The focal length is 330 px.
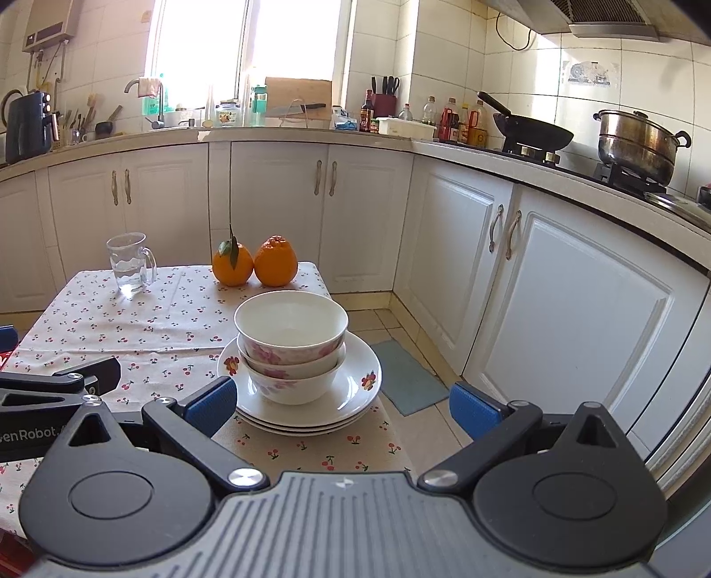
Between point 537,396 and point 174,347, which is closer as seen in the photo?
point 174,347

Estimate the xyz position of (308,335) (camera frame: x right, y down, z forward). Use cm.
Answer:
(-3.7, 3.1, 34.1)

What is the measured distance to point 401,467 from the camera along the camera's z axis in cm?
30.0

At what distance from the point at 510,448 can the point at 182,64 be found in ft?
6.56

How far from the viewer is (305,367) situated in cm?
28.9

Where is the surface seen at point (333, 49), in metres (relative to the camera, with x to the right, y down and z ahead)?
(-0.058, -1.431, 1.447)

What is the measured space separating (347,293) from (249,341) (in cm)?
129.9

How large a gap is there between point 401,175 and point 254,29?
1190 mm

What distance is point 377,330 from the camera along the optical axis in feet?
4.92

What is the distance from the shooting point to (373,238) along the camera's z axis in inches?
57.40

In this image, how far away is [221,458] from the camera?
60 millimetres

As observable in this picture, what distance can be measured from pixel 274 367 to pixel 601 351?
68.8cm

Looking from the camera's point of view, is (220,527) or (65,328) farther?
(65,328)

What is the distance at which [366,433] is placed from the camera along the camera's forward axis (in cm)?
33.7

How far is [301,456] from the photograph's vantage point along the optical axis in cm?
30.3

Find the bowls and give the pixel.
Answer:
[291, 342]

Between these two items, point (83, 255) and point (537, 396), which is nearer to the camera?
point (537, 396)

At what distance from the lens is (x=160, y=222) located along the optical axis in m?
1.16
